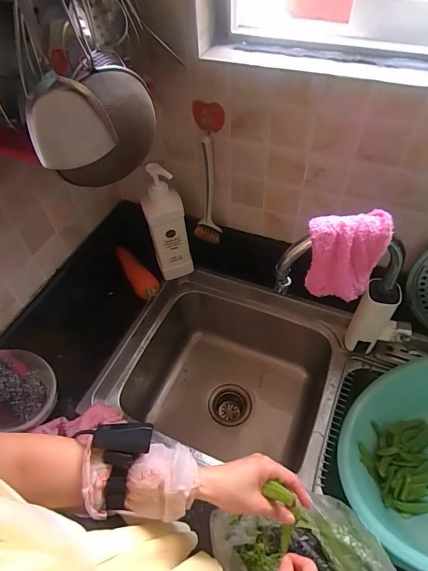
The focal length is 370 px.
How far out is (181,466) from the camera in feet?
1.52

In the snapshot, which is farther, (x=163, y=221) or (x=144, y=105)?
(x=163, y=221)

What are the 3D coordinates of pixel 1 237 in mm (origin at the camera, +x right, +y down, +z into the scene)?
(-375, -85, 652)

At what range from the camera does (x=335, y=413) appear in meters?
0.73

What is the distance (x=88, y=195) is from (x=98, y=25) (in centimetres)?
38.6

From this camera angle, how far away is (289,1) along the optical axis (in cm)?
77.5

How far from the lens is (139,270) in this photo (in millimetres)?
832

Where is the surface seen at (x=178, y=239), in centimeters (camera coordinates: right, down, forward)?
(-7.7, -10.1, 81.0)

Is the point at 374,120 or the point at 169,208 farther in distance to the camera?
the point at 169,208

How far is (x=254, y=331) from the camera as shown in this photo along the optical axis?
111.3 centimetres

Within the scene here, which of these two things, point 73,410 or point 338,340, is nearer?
point 73,410

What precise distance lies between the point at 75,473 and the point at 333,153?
62.3cm

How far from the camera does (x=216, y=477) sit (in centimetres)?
47.2

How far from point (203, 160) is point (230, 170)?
2.43 inches

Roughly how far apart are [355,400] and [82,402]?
1.777 ft

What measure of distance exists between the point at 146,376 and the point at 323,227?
2.378ft

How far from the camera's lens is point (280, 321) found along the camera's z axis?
43.00 inches

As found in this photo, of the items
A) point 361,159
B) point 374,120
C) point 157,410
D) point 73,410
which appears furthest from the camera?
point 157,410

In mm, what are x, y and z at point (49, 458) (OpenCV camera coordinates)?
(-193, 204, 435)

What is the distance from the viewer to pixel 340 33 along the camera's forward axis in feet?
1.95

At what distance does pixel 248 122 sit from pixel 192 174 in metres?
0.18

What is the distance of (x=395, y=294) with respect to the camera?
63.7 cm

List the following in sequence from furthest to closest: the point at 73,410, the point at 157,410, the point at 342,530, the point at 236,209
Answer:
the point at 157,410 > the point at 236,209 > the point at 73,410 > the point at 342,530
